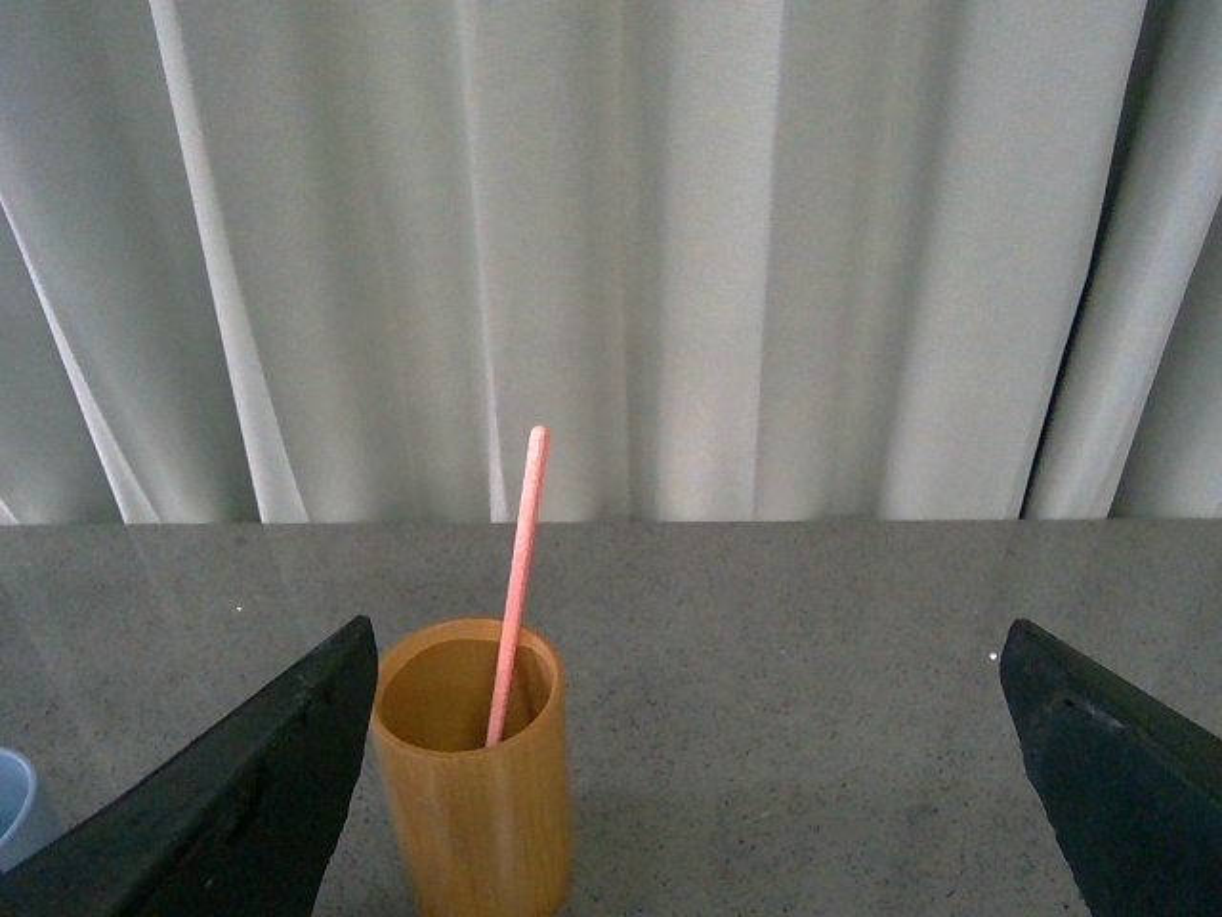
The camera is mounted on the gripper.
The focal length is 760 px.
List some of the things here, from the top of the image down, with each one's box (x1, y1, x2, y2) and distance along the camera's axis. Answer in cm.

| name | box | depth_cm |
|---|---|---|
| white curtain | [0, 0, 1222, 523] | 53.5 |
| pink straw | [485, 426, 550, 747] | 33.3 |
| orange cup | [370, 617, 571, 917] | 30.0 |

